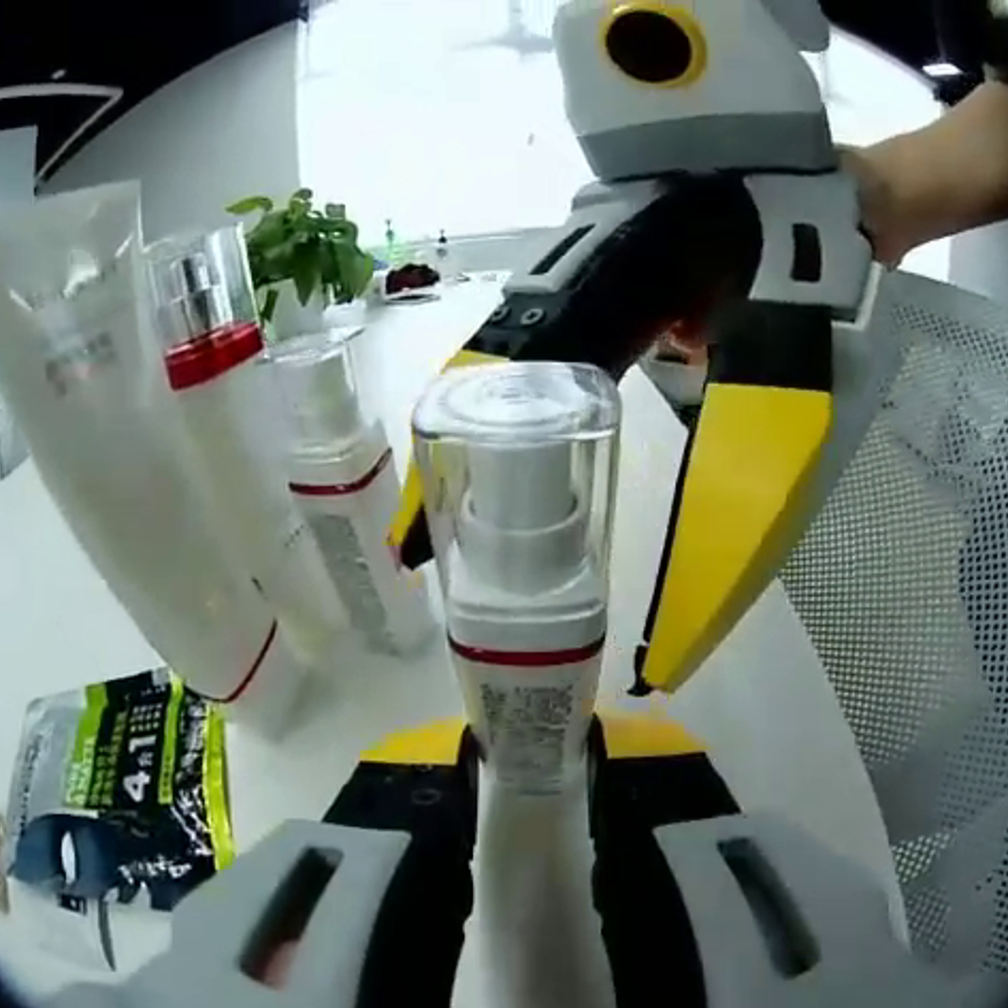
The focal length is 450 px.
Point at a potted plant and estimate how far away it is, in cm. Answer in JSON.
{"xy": [303, 246], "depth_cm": 67.7}
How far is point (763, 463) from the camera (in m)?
0.06
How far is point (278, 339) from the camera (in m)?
0.79
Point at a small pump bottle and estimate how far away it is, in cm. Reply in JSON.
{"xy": [516, 437], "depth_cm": 5.6}
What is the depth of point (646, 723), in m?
0.10
